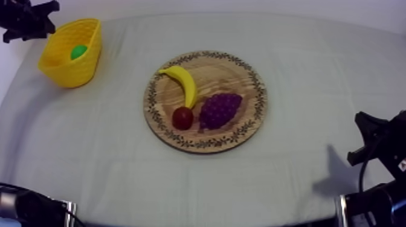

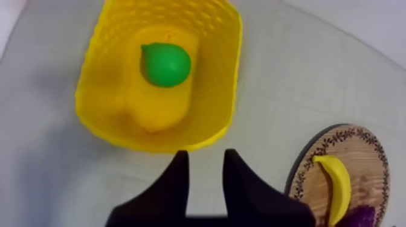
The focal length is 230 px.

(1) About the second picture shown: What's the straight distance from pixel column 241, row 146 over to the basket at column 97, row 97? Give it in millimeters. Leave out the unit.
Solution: 245
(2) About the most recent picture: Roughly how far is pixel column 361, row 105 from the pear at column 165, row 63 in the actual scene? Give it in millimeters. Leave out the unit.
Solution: 437
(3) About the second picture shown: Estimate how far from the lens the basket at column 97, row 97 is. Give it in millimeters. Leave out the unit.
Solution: 291
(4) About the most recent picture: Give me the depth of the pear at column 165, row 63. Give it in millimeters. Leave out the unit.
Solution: 346
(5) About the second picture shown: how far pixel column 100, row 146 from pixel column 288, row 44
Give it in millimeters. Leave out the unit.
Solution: 399
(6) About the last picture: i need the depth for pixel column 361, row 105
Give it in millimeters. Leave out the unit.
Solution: 449
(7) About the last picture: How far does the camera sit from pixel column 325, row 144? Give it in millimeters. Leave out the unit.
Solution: 406
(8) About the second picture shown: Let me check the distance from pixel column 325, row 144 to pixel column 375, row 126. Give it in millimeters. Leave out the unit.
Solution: 184
